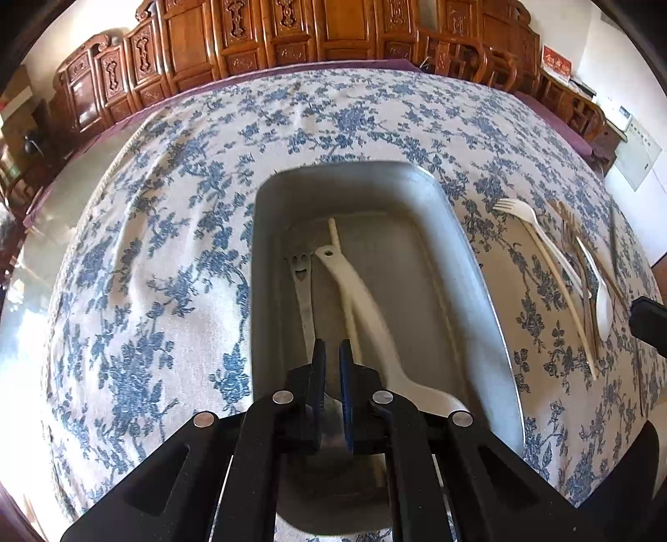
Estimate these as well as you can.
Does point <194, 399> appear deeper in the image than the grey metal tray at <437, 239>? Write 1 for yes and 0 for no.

0

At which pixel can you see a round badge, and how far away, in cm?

I don't see the round badge anywhere in the frame.

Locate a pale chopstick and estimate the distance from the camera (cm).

<334, 233>, 19.5 cm

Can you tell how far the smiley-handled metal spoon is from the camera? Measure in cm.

Maybe 17.8 cm.

